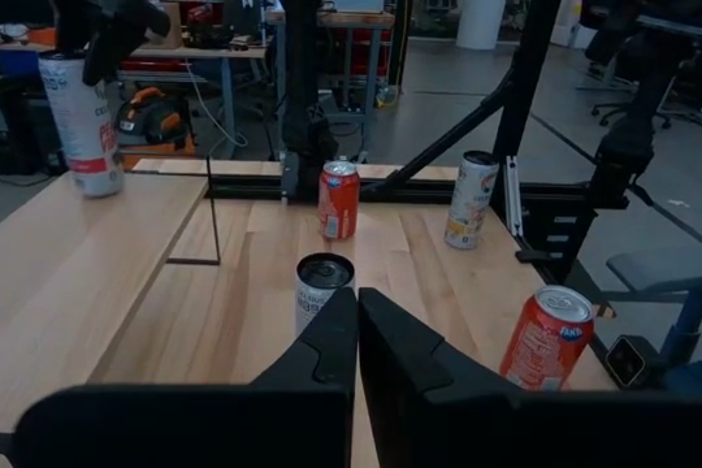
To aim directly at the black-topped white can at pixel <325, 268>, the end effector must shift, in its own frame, down.
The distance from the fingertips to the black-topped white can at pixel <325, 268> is 291 millimeters.
